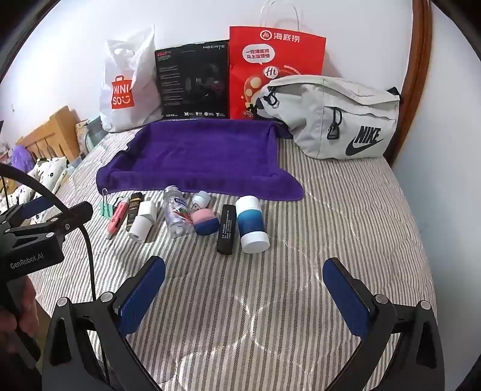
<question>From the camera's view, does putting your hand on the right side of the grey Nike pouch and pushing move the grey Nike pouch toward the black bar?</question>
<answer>Yes.</answer>
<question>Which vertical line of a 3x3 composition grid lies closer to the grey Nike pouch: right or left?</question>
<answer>Right.</answer>
